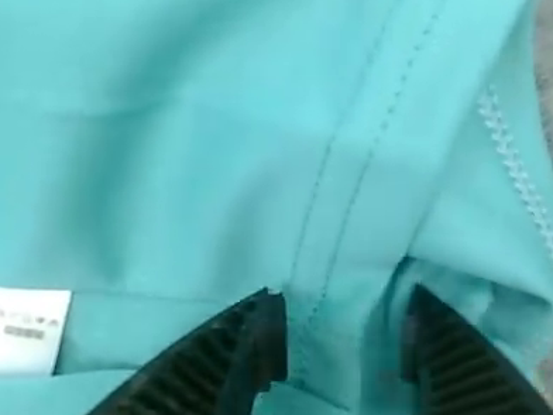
Question: What's the z-distance of the point at x=361, y=44 from the camera? Give it in millimeters. Answer in JSON.
Answer: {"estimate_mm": 123}

Question: What's the range from the camera to the point at x=298, y=136? Give it in millimeters. Answer in JSON.
Answer: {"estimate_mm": 126}

Question: Is the point at x=61, y=380 located more distant from the camera compared to the point at x=384, y=202? Answer in JSON.
Answer: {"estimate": true}

Question: what is distance of the point at x=320, y=75 to the camera
Give it in millimeters. Answer in JSON.
Answer: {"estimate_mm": 125}

Question: Estimate the distance between the camera and the point at x=517, y=253. Give it in millimeters. Answer in JSON.
Answer: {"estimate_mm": 127}

Question: Between the point at x=361, y=44 and the point at x=61, y=380, what's the distance? Give it in millimeters. Answer in JSON.
Answer: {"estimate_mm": 97}

